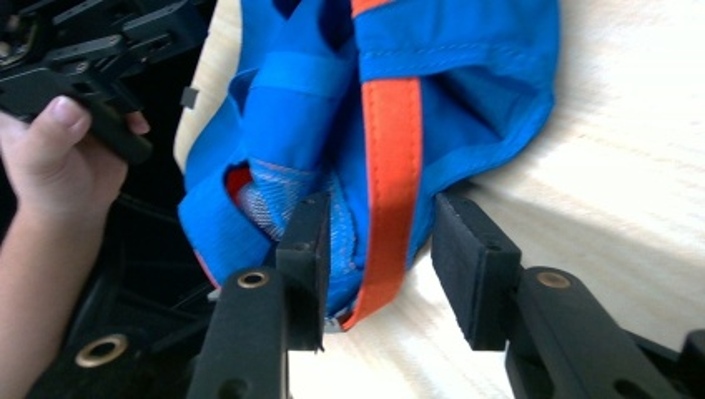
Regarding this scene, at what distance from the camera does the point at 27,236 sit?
0.869 ft

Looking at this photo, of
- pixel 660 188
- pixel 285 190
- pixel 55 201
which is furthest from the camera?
pixel 55 201

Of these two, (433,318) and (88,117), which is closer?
(433,318)

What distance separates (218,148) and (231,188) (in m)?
0.056

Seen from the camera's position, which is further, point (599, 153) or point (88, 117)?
point (88, 117)

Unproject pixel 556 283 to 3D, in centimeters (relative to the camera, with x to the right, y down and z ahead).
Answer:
(3.7, 1.5, 6.5)

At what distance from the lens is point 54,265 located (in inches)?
11.19

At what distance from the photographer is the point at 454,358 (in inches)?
4.28

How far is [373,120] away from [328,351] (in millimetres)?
104

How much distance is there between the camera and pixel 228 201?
0.163 meters

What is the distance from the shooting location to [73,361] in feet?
0.175

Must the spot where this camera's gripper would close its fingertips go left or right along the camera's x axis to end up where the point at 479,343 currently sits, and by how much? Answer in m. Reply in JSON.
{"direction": "right", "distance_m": 0.017}

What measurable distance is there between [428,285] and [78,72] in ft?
0.688

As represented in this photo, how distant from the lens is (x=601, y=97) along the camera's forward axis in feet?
0.299

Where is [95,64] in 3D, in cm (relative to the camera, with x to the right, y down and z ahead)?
(-14.3, -7.5, 20.0)

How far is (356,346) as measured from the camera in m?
0.141

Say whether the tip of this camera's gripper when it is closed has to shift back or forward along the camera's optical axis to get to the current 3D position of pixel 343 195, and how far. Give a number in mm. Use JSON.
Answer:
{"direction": "forward", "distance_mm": 43}

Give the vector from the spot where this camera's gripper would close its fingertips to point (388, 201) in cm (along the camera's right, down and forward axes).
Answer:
(0.1, -0.6, -1.7)

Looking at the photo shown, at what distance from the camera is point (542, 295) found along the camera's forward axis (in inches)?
2.43

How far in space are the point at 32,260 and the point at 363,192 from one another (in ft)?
0.929

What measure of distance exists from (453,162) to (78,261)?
1.081 feet

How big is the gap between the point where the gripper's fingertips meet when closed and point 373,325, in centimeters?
4.7

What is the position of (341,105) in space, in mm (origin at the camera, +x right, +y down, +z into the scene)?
(-4, -35, 135)

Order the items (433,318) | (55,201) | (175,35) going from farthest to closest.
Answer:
(55,201)
(175,35)
(433,318)

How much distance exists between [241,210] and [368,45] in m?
0.101

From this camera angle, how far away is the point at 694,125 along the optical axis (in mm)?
77

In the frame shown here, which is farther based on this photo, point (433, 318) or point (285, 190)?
point (285, 190)
